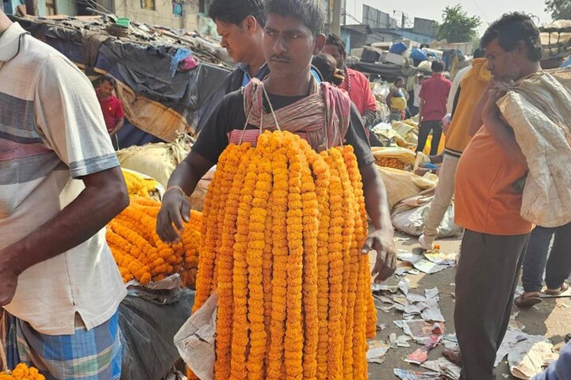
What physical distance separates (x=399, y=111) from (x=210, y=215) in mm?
12228

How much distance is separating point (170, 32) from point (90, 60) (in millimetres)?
4700

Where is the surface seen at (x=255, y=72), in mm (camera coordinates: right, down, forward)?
(-191, -741, 2818)

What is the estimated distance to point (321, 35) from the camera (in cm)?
176

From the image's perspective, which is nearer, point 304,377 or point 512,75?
point 304,377

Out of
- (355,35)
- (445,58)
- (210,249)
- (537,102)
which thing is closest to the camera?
(210,249)

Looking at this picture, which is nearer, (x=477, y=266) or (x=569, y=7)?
(x=477, y=266)

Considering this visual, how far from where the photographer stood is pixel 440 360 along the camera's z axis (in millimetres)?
3076

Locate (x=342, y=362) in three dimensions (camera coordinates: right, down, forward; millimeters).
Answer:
(200, 604, 1560)

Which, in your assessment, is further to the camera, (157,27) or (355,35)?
(355,35)

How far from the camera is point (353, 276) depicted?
5.01ft

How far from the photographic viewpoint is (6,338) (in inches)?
58.9

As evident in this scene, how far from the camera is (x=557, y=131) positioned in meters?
2.07

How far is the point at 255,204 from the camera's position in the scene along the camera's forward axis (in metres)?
1.44

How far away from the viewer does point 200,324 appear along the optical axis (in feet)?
5.16

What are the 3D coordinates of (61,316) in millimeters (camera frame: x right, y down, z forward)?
(-702, 397, 1396)

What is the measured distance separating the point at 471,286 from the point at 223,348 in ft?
4.93

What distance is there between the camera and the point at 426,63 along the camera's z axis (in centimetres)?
1872

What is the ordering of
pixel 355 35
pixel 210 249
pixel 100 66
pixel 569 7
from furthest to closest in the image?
1. pixel 355 35
2. pixel 569 7
3. pixel 100 66
4. pixel 210 249

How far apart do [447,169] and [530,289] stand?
4.48ft

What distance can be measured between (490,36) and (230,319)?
86.9 inches

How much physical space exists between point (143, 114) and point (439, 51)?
70.6 feet

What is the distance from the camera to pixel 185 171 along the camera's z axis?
1.78m
